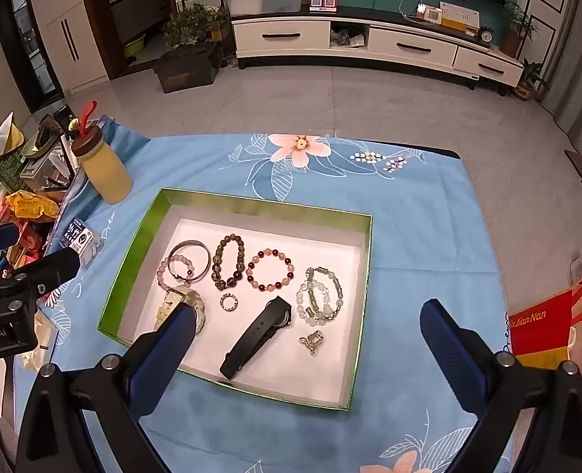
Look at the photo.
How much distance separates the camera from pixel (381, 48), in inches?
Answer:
51.5 in
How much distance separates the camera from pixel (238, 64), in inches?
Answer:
62.9 in
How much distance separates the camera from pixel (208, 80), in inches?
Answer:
57.5 in
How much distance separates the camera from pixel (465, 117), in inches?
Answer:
49.1 in
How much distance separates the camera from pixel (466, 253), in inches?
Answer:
13.1 in
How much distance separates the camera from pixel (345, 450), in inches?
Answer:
8.7 in
